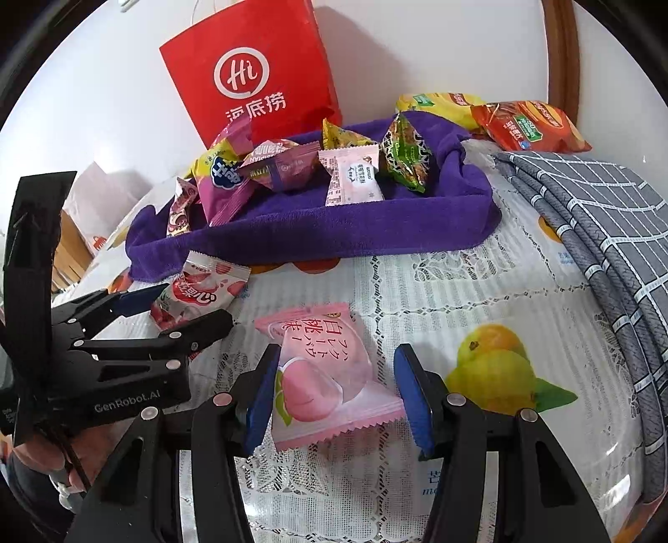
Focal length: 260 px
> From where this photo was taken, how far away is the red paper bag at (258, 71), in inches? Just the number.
9.9
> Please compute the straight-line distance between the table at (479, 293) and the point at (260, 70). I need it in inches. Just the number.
14.8
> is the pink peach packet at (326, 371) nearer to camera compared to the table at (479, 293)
Yes
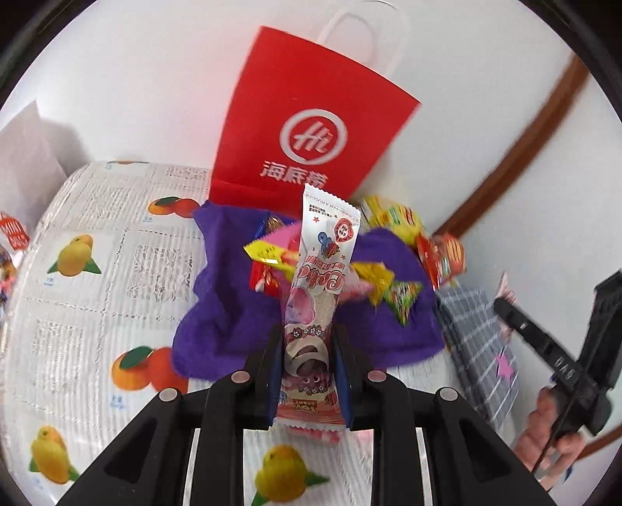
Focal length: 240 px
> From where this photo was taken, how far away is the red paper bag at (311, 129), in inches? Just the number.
10.3
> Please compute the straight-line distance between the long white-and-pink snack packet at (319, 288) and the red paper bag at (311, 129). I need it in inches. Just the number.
9.4
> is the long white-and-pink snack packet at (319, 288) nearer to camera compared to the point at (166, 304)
Yes
